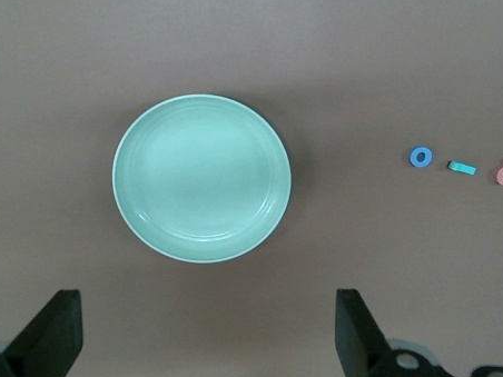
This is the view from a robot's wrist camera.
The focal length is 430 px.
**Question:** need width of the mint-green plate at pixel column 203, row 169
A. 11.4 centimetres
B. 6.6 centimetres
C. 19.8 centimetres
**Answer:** C.

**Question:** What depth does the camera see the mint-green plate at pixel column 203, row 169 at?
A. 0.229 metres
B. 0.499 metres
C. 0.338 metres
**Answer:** B.

